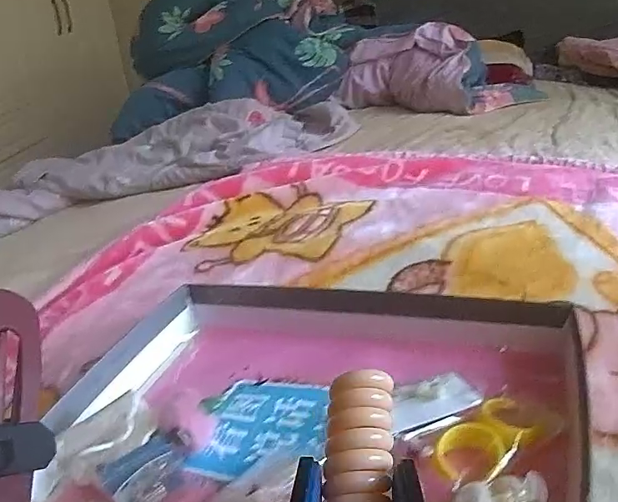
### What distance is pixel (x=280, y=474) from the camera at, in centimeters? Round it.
23 cm.

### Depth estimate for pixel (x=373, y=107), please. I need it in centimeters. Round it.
134 cm.

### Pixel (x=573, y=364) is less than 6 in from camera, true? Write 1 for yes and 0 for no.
0

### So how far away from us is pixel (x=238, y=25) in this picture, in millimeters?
1328 mm.

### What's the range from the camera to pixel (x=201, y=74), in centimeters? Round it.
133 cm.

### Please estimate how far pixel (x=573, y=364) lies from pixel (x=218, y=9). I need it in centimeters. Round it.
141 cm.

